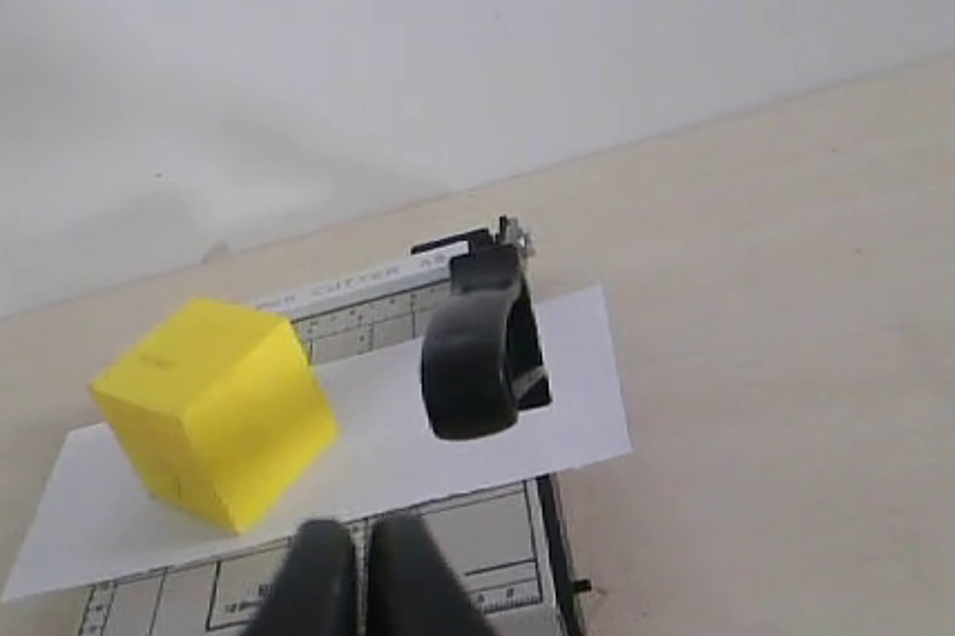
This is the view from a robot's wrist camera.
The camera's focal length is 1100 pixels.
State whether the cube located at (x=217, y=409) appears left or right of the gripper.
Left.
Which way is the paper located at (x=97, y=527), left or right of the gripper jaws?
I'd say left.
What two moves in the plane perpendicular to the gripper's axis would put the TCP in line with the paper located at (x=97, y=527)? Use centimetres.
Go 10.5 cm left and 17.2 cm down.
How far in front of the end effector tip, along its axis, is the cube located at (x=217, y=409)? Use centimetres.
The cube located at (x=217, y=409): 25.8 cm.
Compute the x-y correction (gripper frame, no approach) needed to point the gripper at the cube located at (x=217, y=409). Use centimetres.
Move 5.0 cm left and 10.4 cm down.
